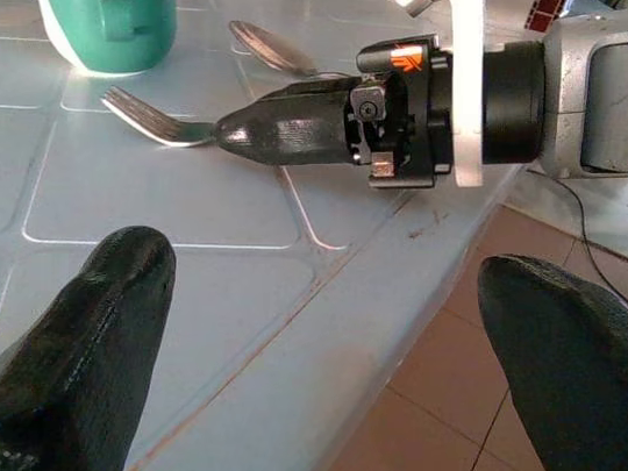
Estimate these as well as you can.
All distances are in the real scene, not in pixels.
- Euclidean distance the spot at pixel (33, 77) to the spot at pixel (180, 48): 0.104 metres
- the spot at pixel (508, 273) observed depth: 0.093 metres
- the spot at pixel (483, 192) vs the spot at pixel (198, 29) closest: The spot at pixel (483, 192)
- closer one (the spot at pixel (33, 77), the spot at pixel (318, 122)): The spot at pixel (318, 122)
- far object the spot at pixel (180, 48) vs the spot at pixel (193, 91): The spot at pixel (180, 48)
